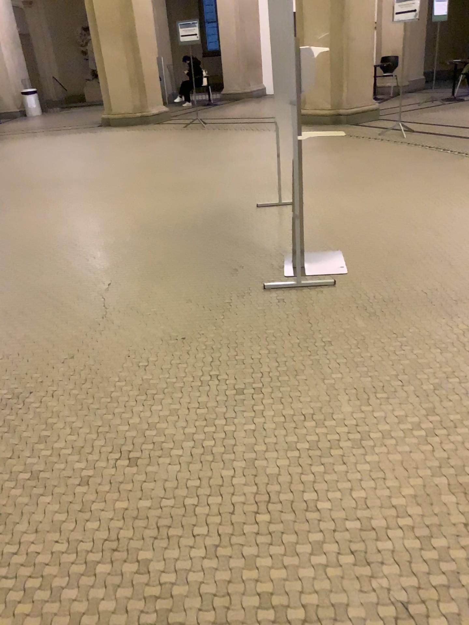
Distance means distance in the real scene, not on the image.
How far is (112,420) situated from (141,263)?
177 cm

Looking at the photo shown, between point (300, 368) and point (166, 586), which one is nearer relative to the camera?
point (166, 586)

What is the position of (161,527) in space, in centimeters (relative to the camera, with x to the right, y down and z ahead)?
(-23, 70, 164)

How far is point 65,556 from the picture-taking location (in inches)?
61.8

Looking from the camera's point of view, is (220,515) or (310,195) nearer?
(220,515)

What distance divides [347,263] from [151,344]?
145 cm

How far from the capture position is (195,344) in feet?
8.65

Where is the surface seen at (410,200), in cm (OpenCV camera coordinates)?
(153, -91, 449)

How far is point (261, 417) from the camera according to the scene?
2.07 metres

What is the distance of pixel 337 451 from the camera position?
1.87 m

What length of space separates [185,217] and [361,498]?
3359mm

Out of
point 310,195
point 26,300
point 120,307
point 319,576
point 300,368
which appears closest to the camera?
point 319,576

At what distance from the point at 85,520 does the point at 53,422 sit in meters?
0.58

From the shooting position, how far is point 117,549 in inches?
62.1

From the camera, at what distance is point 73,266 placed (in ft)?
12.5

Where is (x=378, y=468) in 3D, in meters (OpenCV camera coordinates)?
(0.50, 0.56, 1.78)

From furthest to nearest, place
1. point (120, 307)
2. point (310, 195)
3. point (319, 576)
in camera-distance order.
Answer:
point (310, 195), point (120, 307), point (319, 576)

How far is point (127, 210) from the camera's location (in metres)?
4.96

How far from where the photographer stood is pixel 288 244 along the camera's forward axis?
12.4ft

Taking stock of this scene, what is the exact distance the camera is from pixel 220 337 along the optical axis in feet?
8.80

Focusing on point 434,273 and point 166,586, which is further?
point 434,273

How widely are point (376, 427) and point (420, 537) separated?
0.49 meters

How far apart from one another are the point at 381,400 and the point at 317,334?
1.94 ft
